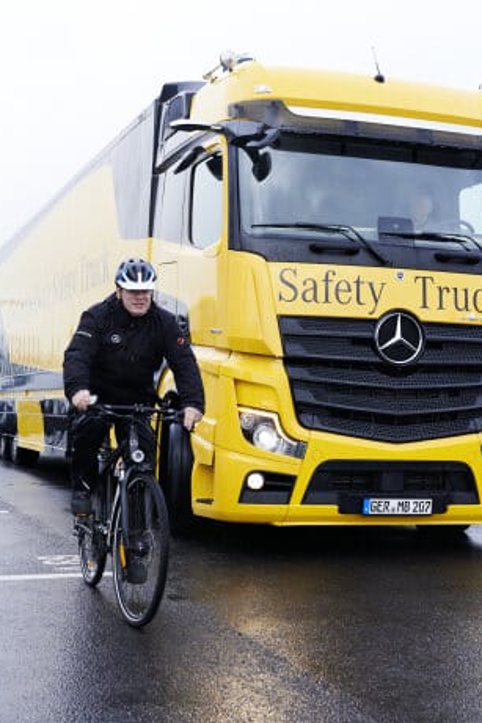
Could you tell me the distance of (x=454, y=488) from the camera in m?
8.31

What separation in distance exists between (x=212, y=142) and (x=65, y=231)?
244 inches

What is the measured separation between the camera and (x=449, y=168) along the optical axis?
8.82 metres

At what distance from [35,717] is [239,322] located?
405 centimetres

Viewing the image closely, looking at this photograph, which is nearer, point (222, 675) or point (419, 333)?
point (222, 675)

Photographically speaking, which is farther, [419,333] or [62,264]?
[62,264]

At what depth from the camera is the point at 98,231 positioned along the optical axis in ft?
40.6

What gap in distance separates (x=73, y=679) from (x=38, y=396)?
10.9 metres

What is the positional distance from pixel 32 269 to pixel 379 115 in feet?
30.7

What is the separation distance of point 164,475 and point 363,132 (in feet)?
10.1

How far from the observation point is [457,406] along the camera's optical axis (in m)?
8.27

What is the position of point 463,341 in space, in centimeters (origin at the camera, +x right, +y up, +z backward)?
(160, 14, -829)

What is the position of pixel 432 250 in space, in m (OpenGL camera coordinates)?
(1.38, 0.80, -8.33)

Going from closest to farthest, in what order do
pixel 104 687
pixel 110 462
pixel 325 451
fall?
pixel 104 687
pixel 110 462
pixel 325 451

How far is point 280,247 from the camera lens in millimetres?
8012

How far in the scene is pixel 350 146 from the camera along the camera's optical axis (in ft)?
28.1

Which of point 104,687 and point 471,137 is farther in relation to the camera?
point 471,137

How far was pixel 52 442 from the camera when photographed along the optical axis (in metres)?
14.2

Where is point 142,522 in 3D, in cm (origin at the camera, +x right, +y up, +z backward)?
(-52, -84, -602)

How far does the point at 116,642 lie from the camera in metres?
5.55

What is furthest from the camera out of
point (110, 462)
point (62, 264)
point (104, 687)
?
point (62, 264)

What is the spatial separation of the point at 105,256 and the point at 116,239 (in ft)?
1.47

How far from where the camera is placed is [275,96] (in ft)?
27.7
